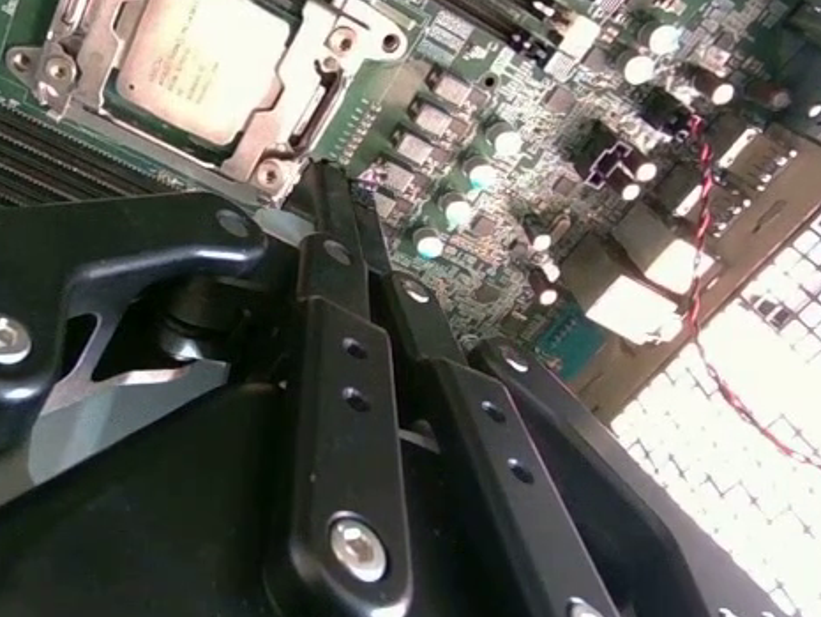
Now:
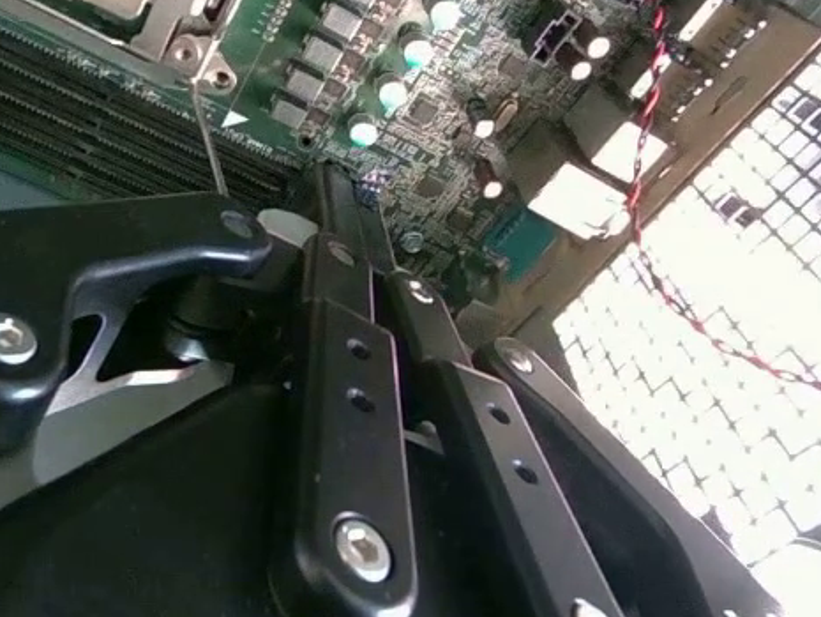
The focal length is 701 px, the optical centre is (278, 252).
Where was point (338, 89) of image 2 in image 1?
[406, 206]
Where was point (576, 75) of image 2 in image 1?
[626, 196]
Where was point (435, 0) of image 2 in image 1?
[498, 130]
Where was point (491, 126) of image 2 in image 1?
[548, 240]
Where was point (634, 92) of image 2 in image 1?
[679, 211]
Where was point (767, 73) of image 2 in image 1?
[804, 198]
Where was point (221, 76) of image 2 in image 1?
hidden
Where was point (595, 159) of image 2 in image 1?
[648, 271]
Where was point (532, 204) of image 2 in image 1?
[589, 311]
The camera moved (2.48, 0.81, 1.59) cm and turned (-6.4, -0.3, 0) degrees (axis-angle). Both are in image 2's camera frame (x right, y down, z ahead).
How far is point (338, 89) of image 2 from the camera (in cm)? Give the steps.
Match in image 1: (406, 206)
Lens distortion: small
Without the rotation = (406, 206) rotated by (6.4, 0.3, 0) degrees = (412, 126)
Shift in x = 412 - 338 = 74 px
Pixels from centre = 412 - 278 = 134 px
Depth = (focal length * move right - pixels from centre * move ahead) / shift = (701 * 2.48 - 134 * 1.59) / 74 = (1738.48 - 213.06) / 74 = 1525.42 / 74 = 20.6 cm
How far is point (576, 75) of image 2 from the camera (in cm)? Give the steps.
Match in image 1: (626, 196)
Lens distortion: small
Without the rotation = (626, 196) rotated by (6.4, 0.3, 0) degrees = (636, 116)
Shift in x = 636 - 576 = 60 px
Pixels from centre = 636 - 278 = 358 px
Depth = (focal length * move right - pixels from centre * move ahead) / shift = (701 * 2.48 - 358 * 1.59) / 60 = (1738.48 - 569.22) / 60 = 1169.26 / 60 = 19.5 cm
